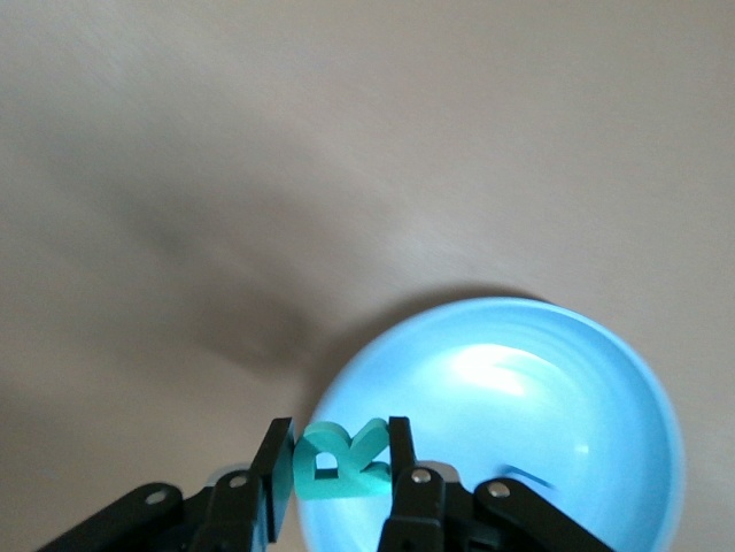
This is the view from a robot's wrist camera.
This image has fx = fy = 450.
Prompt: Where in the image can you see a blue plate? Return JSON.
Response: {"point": [517, 436]}

